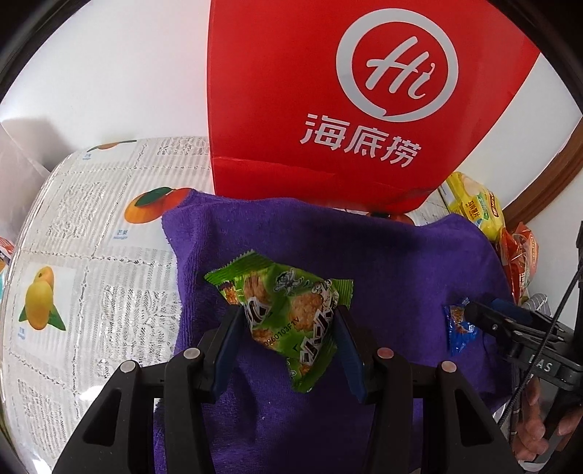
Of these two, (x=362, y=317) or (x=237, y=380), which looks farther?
(x=362, y=317)

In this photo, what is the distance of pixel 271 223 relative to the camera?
161 mm

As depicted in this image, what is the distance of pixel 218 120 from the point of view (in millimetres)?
128

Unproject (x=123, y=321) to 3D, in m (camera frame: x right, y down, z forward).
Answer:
(-0.125, 0.052, 0.132)

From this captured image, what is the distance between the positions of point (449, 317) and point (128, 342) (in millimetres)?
285

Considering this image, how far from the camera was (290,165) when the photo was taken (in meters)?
0.167

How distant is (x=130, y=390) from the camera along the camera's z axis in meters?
0.050

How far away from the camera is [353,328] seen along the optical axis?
90 mm

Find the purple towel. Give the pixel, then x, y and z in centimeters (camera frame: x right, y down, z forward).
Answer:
(383, 255), at (8.6, 0.2, 18.7)

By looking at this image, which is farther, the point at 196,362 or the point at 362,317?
the point at 362,317

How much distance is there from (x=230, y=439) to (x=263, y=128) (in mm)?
197

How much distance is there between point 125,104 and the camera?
0.577 ft

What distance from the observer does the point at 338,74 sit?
0.095m

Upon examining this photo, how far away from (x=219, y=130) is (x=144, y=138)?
0.184m

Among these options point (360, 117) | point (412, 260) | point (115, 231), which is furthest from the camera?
point (412, 260)

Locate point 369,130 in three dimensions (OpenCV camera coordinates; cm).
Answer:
(5.8, -8.6, 13.2)

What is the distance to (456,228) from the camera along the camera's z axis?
8.41 inches

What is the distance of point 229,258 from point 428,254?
0.637 ft
